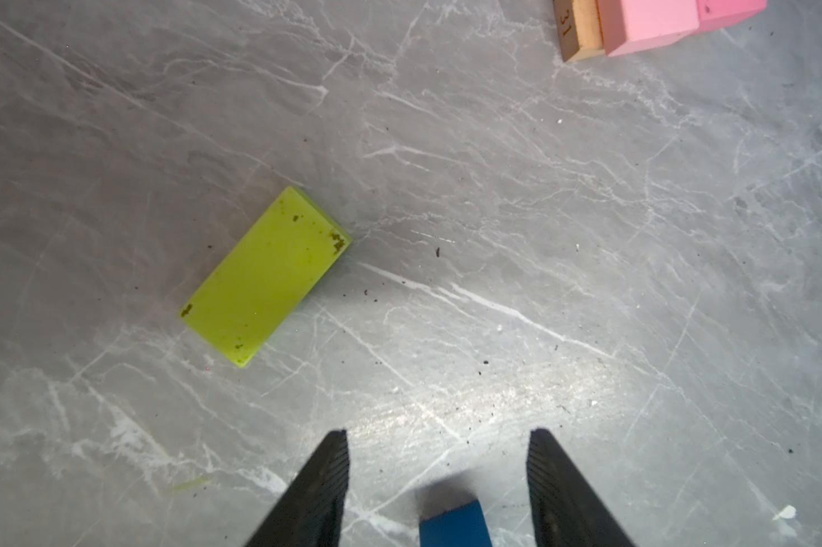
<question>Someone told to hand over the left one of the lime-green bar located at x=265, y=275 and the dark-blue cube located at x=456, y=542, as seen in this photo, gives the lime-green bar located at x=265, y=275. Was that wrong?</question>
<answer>no</answer>
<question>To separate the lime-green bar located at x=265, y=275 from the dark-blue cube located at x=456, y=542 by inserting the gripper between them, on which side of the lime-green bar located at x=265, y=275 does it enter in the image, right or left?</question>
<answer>right</answer>
